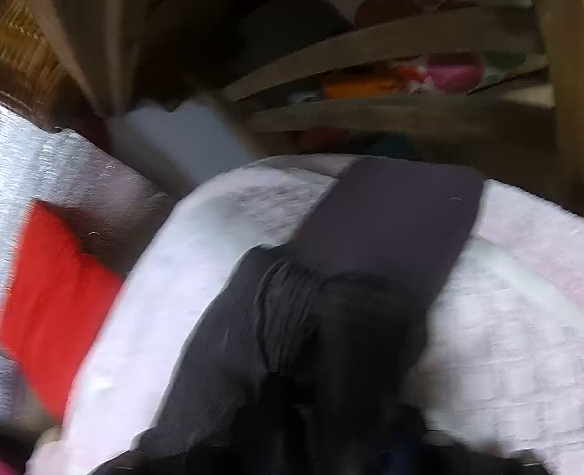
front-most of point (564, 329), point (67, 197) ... point (564, 329)
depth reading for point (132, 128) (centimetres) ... 67.6
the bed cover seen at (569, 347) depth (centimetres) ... 7.7
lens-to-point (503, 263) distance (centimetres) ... 11.7
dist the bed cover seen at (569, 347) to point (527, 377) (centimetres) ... 2.3
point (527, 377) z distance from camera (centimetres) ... 8.0
